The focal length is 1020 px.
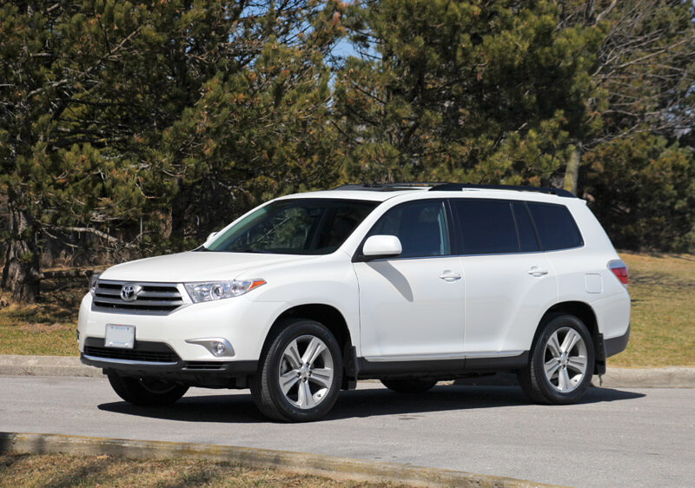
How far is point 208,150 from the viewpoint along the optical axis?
669 inches

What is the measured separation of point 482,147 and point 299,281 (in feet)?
51.2

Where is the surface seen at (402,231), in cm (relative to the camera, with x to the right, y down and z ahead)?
(48, -11, 881)

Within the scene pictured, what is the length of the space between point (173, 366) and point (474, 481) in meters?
2.95

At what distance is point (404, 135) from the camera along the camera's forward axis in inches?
931

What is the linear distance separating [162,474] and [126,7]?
463 inches

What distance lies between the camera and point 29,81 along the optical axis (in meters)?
17.0

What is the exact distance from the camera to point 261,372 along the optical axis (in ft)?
25.4

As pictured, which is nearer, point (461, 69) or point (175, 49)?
point (175, 49)

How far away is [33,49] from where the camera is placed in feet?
53.2

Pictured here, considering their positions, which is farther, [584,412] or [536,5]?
[536,5]

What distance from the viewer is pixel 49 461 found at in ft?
19.9

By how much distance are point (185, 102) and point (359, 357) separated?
11.3 m

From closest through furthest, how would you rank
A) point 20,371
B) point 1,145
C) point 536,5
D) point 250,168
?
point 20,371
point 1,145
point 250,168
point 536,5

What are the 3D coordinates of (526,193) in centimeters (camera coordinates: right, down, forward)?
(176, -50, 1004)

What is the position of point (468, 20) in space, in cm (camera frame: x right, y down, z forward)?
(263, -485, 2219)

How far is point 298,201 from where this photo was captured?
9.33 metres

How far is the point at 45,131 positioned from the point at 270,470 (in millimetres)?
11786

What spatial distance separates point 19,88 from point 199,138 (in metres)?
3.03

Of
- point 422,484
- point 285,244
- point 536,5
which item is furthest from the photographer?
point 536,5

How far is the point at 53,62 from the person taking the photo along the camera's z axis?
1791 centimetres

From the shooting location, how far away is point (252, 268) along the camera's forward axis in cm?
777

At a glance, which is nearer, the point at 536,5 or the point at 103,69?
the point at 103,69
